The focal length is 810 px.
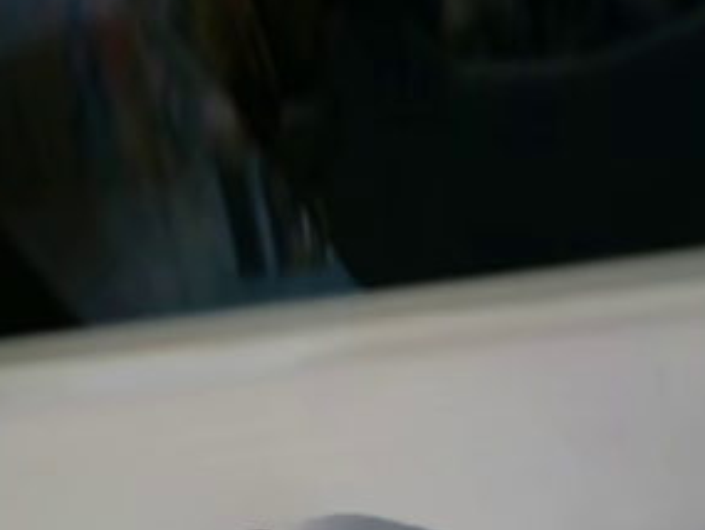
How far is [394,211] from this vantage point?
56.4cm

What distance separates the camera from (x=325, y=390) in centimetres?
57.6

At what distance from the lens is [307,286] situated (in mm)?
586

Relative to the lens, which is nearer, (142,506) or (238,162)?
(238,162)

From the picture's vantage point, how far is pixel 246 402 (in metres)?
0.58

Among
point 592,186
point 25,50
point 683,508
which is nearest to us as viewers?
point 25,50

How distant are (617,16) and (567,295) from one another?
0.18 meters

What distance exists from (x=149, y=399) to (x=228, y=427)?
6.2 cm

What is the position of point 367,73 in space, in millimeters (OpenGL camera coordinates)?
(8, 123, -524)

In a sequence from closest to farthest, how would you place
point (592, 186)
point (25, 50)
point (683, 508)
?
point (25, 50), point (592, 186), point (683, 508)

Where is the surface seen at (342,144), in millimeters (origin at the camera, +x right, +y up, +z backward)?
(-8, 80, -544)

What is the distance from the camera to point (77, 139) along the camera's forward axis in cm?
54.0

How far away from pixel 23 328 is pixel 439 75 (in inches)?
14.14

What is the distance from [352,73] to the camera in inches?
20.63

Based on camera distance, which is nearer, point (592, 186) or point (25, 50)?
point (25, 50)

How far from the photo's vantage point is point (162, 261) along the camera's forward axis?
578mm

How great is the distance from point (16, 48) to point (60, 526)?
1.216 ft

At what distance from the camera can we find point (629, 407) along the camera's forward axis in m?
0.58

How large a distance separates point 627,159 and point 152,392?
0.37m

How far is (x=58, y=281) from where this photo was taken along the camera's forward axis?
1.916 feet

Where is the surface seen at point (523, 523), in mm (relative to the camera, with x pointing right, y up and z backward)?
(130, -199, -621)

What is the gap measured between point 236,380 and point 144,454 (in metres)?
0.10

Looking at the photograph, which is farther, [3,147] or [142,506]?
[142,506]
